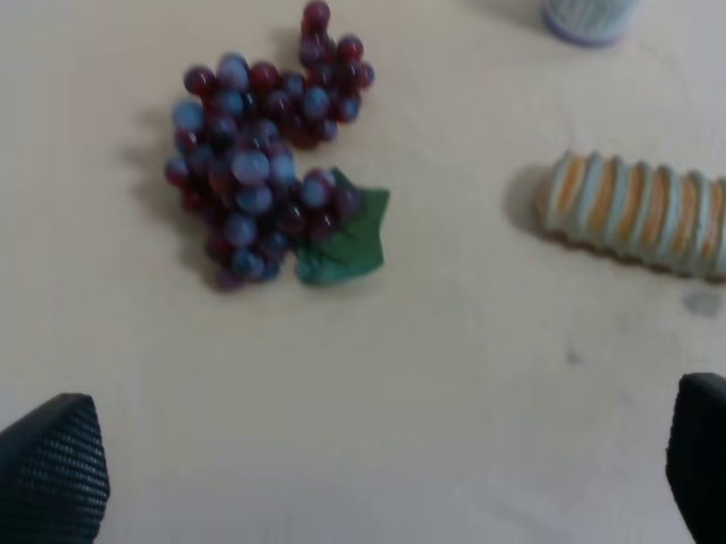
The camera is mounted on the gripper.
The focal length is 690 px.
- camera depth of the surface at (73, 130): 446 millimeters
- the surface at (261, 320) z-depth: 397 millimeters
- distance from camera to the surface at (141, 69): 474 millimeters
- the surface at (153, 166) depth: 439 millimeters
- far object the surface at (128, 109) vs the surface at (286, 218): The surface at (128, 109)
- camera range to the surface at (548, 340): 406 millimeters
